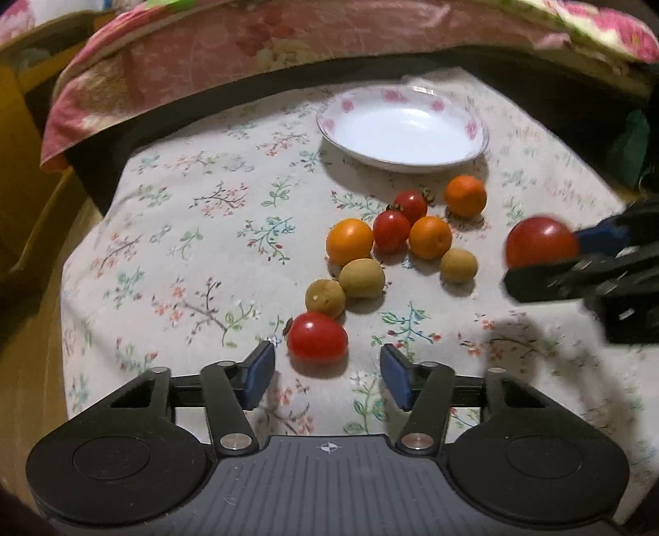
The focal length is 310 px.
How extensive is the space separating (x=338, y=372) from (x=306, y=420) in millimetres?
36

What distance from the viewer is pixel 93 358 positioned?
179mm

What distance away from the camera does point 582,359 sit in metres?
0.162

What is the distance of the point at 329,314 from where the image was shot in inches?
7.32

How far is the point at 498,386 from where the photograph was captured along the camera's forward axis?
81 mm

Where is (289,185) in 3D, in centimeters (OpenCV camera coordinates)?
(-3.7, -8.7, 27.6)

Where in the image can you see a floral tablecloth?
(198, 231)

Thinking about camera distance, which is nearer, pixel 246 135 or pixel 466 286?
pixel 466 286

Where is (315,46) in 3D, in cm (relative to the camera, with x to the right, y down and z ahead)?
(-1.9, -31.9, 33.5)

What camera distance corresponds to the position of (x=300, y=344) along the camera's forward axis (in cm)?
16.5

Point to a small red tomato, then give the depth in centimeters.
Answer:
[317, 337], 16.6 centimeters

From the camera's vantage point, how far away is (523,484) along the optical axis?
0.040 meters

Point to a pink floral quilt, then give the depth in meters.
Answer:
[247,45], 0.311 meters

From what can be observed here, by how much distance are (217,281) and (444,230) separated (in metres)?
0.168

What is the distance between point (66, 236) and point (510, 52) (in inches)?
47.49

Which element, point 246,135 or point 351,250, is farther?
point 246,135

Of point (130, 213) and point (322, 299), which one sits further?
point (130, 213)

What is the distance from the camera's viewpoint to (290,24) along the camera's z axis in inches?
12.12

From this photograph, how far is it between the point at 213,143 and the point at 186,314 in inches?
9.29

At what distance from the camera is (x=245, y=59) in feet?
1.060
